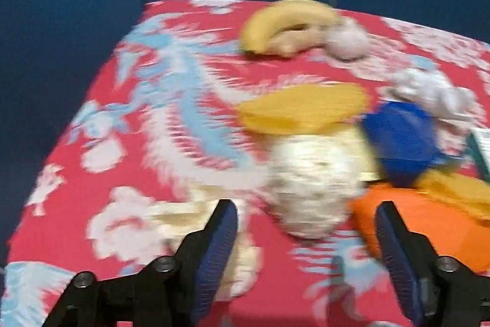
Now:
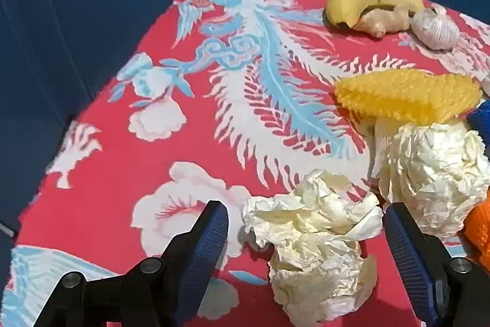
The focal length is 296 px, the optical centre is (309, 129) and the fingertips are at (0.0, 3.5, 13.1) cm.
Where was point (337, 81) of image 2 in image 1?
[241, 105]
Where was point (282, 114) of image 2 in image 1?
[197, 139]
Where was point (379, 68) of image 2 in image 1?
[283, 87]
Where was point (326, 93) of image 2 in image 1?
[236, 117]
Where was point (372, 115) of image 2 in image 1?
[263, 132]
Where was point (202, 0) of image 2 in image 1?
[137, 45]
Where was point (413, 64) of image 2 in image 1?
[321, 77]
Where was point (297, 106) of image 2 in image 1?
[210, 132]
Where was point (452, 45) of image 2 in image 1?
[364, 52]
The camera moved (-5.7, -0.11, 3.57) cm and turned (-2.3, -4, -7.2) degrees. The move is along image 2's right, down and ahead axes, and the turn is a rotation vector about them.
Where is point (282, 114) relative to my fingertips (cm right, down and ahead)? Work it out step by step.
Same point in image 1: (197, 139)
Lens distortion: too large to triangulate
Depth by eye ≈ 19.7 cm
Right of the camera = (x − centre x) × depth / focal length = (282 − 309) × 19.7 / 296 = -1.8 cm
Down from the camera = (y − centre y) × depth / focal length = (114 − 129) × 19.7 / 296 = -1.0 cm
From the fingertips = (right, down, depth) − fingertips = (-1.8, -1.0, 19.7) − (0.0, 3.5, 13.1) = (-1.8, -4.5, 6.6) cm
Between the fingers? no
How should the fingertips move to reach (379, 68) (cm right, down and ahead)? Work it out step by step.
Same point in image 1: (283, 87)
Lens distortion: small
Without the rotation = (283, 87) rotated by (2.3, 4, 7.2) degrees = (310, 73)
Parallax in x = 310 − 379 = -69 px
Pixels from centre = 310 − 309 = 1 px
Depth = (focal length × move right − pixels from centre × move ahead) / parallax = (296 × (-5.7) − 1 × 3.57) / (-69) = (-1687.2 − 3.57) / (-69) = -1690.77 / (-69) = 24.5 cm
Right of the camera ≈ 6.0 cm
Down from the camera ≈ -5.2 cm
From the fingertips = (right, down, depth) − fingertips = (6.0, -5.2, 24.5) − (0.0, 3.5, 13.1) = (6.0, -8.7, 11.4) cm
Between the fingers? no
